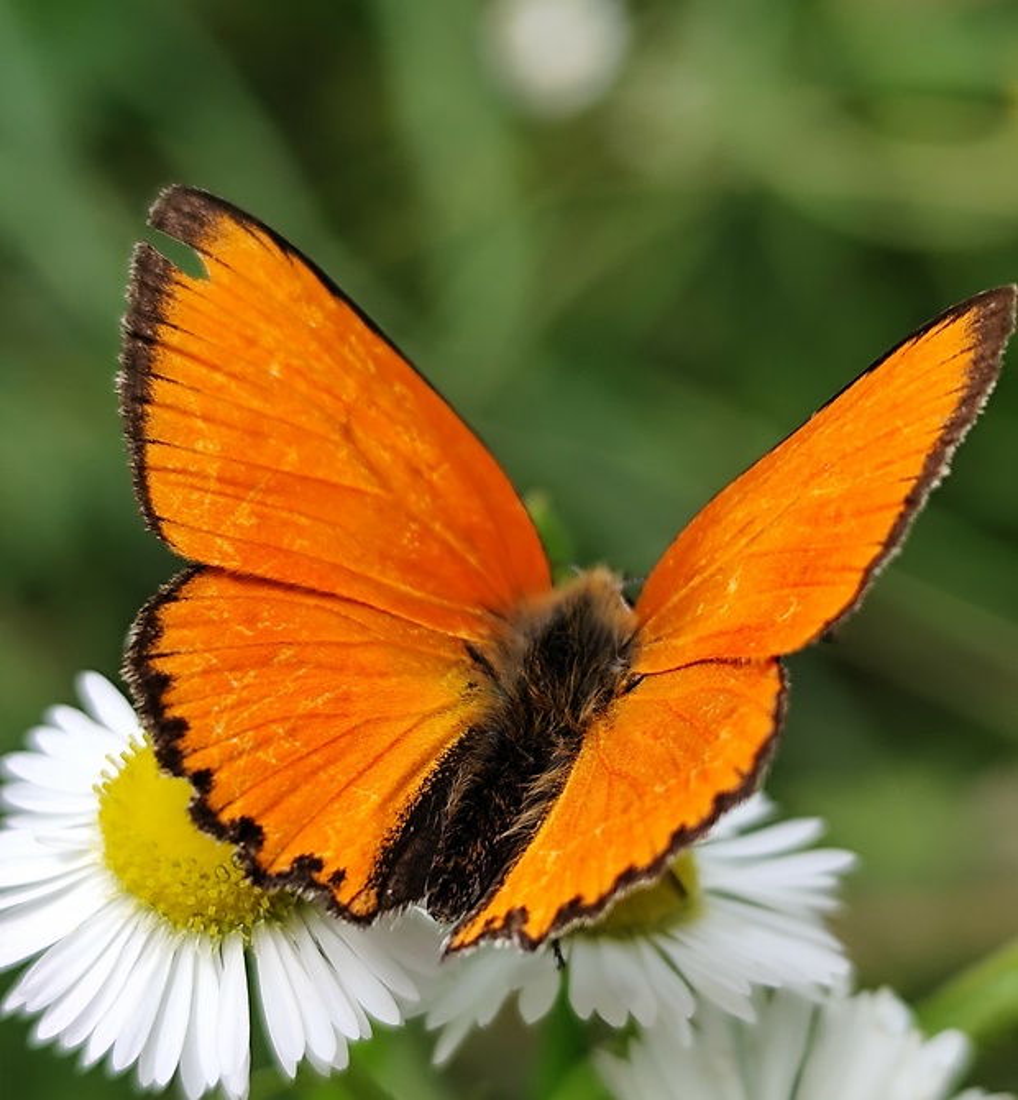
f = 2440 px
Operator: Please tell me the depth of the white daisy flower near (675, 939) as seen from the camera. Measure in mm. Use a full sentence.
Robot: From the lens, the white daisy flower near (675, 939) is about 78 mm away.
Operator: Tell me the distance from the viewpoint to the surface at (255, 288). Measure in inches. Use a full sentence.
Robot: Relative to the camera, the surface at (255, 288) sits at a depth of 2.9 in.
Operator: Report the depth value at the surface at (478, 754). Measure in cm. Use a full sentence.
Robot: The distance from the camera to the surface at (478, 754) is 7.3 cm.
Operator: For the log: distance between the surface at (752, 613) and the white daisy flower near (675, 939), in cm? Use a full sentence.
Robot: Taking depth into account, the surface at (752, 613) and the white daisy flower near (675, 939) are 1.5 cm apart.
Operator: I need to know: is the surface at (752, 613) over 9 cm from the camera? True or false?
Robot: False
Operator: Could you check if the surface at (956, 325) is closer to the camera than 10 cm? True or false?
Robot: True
